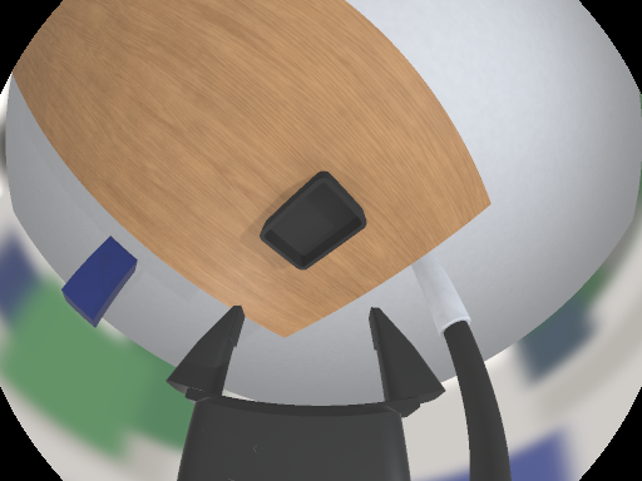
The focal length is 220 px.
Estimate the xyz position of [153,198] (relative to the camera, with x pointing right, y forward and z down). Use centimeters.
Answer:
(-27.3, 28.0, -6.8)

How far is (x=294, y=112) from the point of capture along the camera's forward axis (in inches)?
8.73

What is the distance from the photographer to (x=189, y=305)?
1802 mm

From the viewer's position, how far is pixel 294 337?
2013 mm

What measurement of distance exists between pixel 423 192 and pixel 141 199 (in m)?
0.446

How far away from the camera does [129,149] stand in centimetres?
23.0

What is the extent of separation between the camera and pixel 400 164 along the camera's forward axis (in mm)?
255

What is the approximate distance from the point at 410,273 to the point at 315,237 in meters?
1.386

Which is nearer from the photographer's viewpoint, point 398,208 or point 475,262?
point 398,208

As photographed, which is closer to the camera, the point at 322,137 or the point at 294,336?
the point at 322,137

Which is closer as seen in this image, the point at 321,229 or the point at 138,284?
the point at 321,229

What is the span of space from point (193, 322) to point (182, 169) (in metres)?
2.314

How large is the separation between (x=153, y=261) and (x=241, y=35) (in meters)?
1.942

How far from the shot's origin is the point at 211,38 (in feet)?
0.520

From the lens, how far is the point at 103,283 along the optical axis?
3.657ft

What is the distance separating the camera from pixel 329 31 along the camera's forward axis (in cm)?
16.4

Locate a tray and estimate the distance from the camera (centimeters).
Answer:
(314,222), 30.2 centimeters

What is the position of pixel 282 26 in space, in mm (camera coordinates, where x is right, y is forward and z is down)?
(-43, 160, -239)
